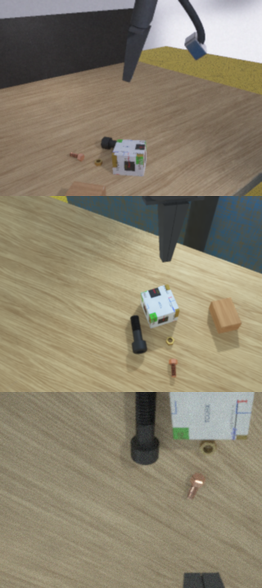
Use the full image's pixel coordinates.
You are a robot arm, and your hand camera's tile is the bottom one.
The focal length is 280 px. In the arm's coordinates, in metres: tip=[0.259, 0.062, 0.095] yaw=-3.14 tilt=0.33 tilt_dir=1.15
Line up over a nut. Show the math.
Nut: at (208, 451)
Where the gripper would land: (212, 403)
Error right in the image ≈ 0.004 m
Error up in the image ≈ -0.081 m
Image right, in the arm's axes = (cos(yaw), sin(yaw)) = (cos(-3.14), sin(-3.14)) = (-1.000, -0.002)
Image up, in the arm's axes = (-sin(yaw), cos(yaw)) = (0.002, -1.000)
Move = error right × image right + error up × image up = 0.004 × (-1.000, -0.002) + (-0.081) × (0.002, -1.000) = (-0.004, 0.081) m
Goal = tip + move = (0.259, 0.062) + (-0.004, 0.081) = (0.255, 0.143) m
Distance to move = √((-0.004)² + 0.081²) = 0.081 m
Lined up to begin with (within 0.02 m)? 0.081 ≥ 0.02, so no
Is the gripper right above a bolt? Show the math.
Bolt: at (144, 429)
Where the gripper would land: (212, 403)
Error right in the image ≈ -0.061 m
Error up in the image ≈ -0.045 m
Image right, in the arm's axes = (cos(yaw), sin(yaw)) = (cos(-3.14), sin(-3.14)) = (-1.000, -0.002)
Image up, in the arm's axes = (-sin(yaw), cos(yaw)) = (0.002, -1.000)
Move = error right × image right + error up × image up = -0.061 × (-1.000, -0.002) + (-0.045) × (0.002, -1.000) = (0.061, 0.045) m
Goal = tip + move = (0.259, 0.062) + (0.061, 0.045) = (0.320, 0.107) m
Distance to move = √(0.061² + 0.045²) = 0.076 m
Lined up (within 0.02 m)? 0.076 ≥ 0.02, so no
